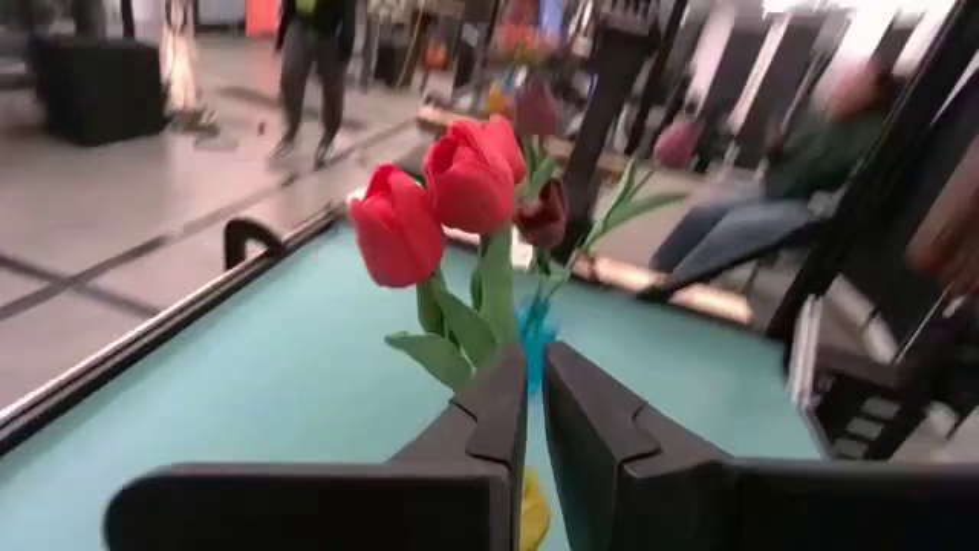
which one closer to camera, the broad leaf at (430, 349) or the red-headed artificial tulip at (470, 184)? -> Pretty sure it's the red-headed artificial tulip.
